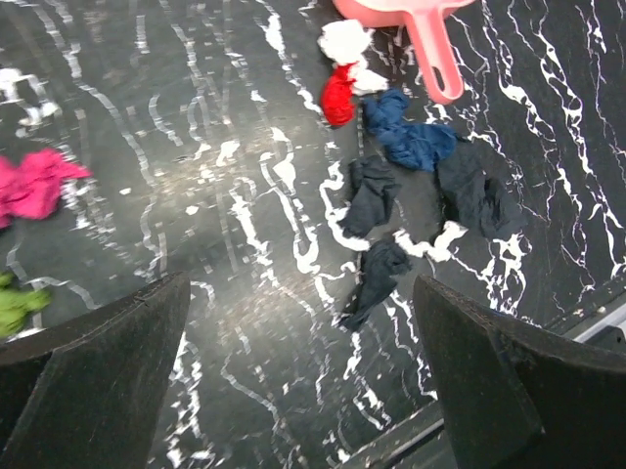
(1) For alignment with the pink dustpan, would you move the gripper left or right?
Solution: right
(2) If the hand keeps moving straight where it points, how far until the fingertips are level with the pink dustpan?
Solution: 0.246 m
